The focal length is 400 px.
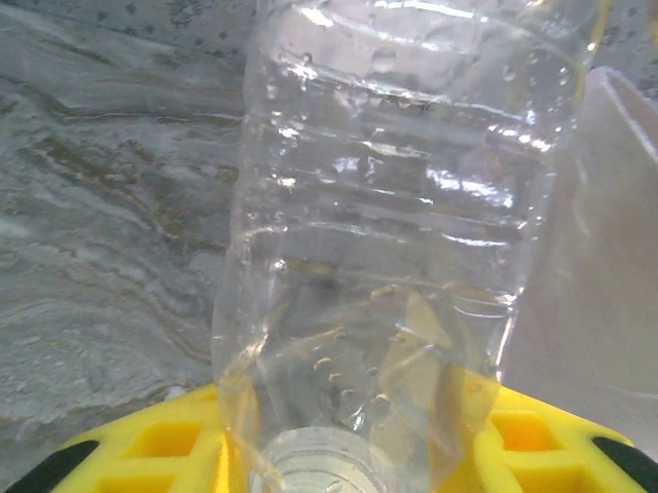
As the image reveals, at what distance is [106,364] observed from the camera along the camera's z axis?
28.3 cm

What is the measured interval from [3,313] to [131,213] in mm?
122

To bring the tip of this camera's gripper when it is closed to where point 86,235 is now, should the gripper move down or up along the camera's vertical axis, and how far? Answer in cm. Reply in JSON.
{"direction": "up", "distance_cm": 4.4}

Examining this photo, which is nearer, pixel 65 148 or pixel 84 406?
pixel 84 406

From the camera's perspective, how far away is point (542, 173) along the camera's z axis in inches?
15.79

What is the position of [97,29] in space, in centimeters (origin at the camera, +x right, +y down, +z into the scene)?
(-26.3, -24.2, 44.3)

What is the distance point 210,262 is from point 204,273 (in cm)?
1.4

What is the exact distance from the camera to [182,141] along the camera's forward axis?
427 mm

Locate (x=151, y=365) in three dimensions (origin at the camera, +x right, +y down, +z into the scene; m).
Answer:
(-0.136, 0.088, 0.300)

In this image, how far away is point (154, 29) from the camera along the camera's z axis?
1.636 feet

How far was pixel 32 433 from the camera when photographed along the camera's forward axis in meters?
0.243

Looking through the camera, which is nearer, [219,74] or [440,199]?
[440,199]

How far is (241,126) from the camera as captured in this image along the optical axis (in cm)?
49.1

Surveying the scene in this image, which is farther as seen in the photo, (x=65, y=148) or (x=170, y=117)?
(x=170, y=117)

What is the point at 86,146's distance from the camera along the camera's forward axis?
0.361m

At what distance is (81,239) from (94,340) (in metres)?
0.084

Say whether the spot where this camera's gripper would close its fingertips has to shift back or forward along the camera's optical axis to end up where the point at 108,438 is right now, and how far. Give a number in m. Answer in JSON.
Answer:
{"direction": "back", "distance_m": 0.029}

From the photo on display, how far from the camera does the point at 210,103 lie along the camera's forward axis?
48.2 centimetres

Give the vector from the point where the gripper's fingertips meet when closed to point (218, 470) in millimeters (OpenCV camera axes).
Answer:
(-18, -2, -34)

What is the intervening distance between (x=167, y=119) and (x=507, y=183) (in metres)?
0.357

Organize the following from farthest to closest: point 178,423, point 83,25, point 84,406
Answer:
point 83,25
point 84,406
point 178,423

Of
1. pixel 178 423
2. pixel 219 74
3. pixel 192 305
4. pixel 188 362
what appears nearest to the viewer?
pixel 178 423

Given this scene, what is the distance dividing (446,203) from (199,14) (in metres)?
0.401

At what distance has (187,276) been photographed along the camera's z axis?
35.2 cm

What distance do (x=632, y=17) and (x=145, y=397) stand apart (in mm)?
820

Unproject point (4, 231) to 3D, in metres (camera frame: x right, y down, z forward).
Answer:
(-0.239, -0.011, 0.290)

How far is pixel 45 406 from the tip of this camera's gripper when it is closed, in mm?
253
